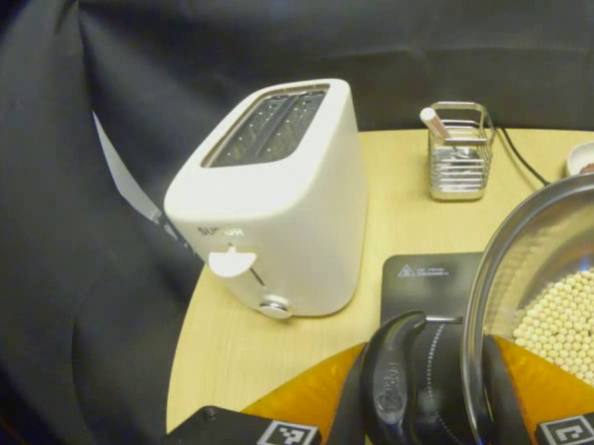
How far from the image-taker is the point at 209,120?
1.867ft

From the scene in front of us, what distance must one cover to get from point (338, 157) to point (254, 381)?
274 mm

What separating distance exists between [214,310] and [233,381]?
105 millimetres

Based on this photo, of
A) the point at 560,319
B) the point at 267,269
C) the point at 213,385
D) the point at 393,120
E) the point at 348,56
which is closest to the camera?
the point at 560,319

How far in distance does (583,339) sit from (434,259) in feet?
0.54

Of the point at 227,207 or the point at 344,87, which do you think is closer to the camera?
the point at 227,207

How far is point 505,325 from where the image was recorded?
158 millimetres

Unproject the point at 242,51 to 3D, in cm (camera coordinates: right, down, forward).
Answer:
(-11.7, -30.2, 45.1)

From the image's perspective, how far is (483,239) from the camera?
12.88 inches

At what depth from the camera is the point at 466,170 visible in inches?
13.98

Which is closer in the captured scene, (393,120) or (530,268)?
(530,268)

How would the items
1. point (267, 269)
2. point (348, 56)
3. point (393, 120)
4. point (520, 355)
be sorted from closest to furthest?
point (520, 355), point (267, 269), point (348, 56), point (393, 120)

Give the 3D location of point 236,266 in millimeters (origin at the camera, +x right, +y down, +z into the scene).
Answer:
(-47, 37, 237)

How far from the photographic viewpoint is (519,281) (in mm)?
166

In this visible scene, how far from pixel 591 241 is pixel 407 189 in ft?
0.93

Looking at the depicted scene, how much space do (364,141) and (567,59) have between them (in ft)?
1.34

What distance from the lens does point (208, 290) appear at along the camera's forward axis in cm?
41.0

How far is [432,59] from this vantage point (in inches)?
15.92

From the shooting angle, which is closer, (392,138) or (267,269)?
(267,269)

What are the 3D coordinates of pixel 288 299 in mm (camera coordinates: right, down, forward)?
(-12, 83, 304)

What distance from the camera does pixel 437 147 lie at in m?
0.34

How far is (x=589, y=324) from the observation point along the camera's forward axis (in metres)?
0.14

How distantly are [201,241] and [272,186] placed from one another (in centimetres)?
8.1
